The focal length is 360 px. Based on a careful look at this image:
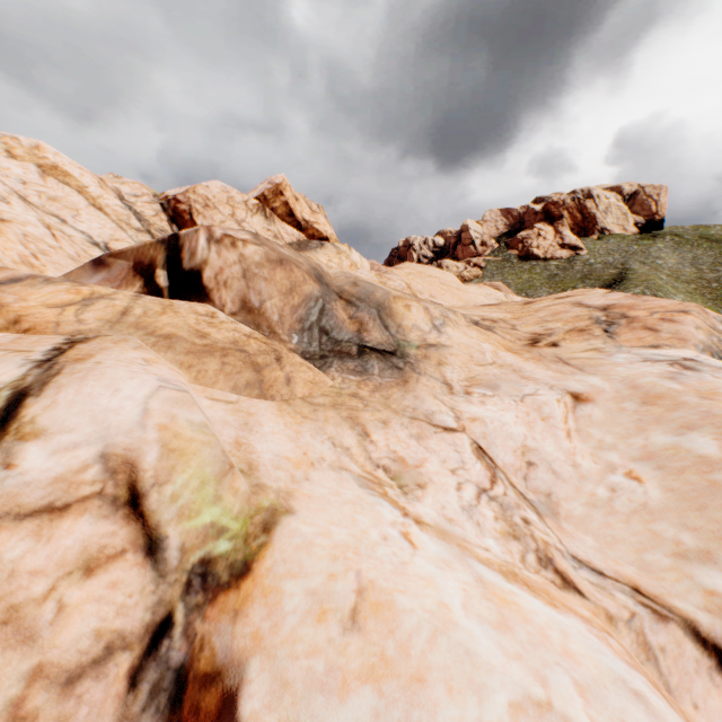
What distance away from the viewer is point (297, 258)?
36.6ft

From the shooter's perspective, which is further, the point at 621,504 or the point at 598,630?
the point at 621,504

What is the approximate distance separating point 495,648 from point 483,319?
1234 centimetres

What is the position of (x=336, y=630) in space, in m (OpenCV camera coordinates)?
(-0.25, 2.72, 3.65)

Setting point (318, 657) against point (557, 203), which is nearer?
point (318, 657)

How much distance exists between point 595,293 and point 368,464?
616 inches

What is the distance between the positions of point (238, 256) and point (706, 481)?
11250mm

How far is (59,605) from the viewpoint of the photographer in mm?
3398

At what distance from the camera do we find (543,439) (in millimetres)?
8148

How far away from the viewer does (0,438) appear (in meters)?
3.92

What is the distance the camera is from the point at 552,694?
3.11 m

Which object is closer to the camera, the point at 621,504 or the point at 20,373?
the point at 20,373

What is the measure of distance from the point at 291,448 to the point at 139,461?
103 inches

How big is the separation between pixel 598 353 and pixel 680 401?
3.34 m

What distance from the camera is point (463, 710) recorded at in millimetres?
3076

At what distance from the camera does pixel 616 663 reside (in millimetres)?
3789

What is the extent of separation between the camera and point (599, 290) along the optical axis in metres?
17.6

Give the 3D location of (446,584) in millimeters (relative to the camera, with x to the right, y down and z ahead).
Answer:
(1006, 2646, 4266)

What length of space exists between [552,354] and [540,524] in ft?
23.7

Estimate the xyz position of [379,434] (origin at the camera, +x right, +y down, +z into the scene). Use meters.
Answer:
(0.39, 1.54, 7.53)

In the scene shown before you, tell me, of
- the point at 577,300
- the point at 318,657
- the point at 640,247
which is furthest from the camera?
the point at 640,247

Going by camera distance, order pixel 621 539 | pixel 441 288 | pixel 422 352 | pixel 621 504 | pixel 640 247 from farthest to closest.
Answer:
1. pixel 640 247
2. pixel 441 288
3. pixel 422 352
4. pixel 621 504
5. pixel 621 539

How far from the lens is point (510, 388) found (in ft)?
31.6
